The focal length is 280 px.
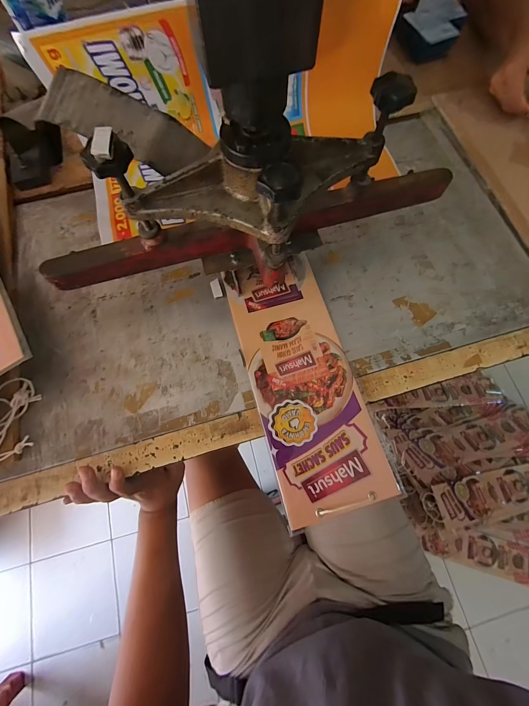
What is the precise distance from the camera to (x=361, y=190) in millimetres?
330

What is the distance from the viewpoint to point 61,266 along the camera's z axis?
0.306m

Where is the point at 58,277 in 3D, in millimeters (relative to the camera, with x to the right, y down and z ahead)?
(-231, -84, 313)

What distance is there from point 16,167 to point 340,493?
657mm

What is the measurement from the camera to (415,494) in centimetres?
95.6

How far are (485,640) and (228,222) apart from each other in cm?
163.1

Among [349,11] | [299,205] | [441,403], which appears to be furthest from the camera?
[441,403]

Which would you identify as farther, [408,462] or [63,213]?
[408,462]

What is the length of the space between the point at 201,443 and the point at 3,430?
0.225 metres

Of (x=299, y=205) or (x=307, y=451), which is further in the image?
(x=307, y=451)

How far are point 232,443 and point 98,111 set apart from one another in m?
0.380

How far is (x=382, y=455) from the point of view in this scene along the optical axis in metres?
0.318

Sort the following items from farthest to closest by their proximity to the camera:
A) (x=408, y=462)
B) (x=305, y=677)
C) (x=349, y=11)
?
(x=408, y=462), (x=349, y=11), (x=305, y=677)

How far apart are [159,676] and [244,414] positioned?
0.341m

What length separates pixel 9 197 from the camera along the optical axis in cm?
43.3

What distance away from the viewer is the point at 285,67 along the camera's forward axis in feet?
0.589

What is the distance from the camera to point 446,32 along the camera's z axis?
0.494 meters

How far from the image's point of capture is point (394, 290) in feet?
1.272

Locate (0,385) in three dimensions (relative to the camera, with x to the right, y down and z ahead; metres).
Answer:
(-0.323, 0.039, 0.340)

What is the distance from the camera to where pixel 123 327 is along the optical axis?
37.2cm

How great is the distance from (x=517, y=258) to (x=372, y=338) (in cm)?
25.3

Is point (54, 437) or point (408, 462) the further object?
point (408, 462)

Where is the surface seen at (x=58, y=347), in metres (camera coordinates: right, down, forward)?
(-0.269, -0.008, 0.365)
